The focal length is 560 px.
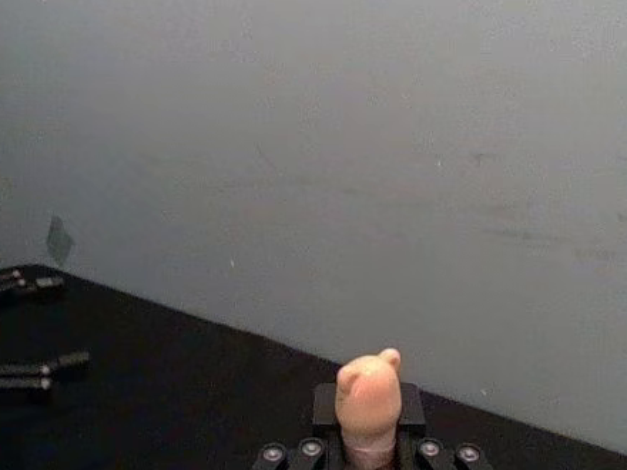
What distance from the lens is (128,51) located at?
2.046ft

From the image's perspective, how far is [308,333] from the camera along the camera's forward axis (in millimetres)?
584

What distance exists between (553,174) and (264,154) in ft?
0.893

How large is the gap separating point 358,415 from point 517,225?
1.092 feet

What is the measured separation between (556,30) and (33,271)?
0.750 m

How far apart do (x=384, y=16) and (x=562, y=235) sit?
22.2 cm

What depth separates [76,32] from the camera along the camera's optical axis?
0.664 m

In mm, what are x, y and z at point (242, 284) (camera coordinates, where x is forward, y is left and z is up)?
(619, 76, -54)

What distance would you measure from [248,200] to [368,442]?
457 mm

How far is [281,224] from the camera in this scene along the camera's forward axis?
22.27 inches

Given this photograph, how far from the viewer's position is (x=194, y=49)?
1.864ft

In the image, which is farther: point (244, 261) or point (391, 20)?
point (244, 261)

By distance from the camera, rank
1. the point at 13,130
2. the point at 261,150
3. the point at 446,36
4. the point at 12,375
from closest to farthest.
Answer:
the point at 12,375 < the point at 446,36 < the point at 261,150 < the point at 13,130

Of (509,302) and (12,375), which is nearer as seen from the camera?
(12,375)

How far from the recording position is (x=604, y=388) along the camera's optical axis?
0.424 m

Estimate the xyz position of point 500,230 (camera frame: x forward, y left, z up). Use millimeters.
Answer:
(438, -148, 4)

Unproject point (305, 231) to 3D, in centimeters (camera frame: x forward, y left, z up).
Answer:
(55.0, 0.7, 0.4)

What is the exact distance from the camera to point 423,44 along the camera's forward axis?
433 mm

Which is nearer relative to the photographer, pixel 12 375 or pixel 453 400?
pixel 12 375

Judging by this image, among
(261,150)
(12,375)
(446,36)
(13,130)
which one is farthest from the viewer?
(13,130)

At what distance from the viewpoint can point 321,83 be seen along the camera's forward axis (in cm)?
49.5

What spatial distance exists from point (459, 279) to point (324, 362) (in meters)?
0.170

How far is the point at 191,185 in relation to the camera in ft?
2.045
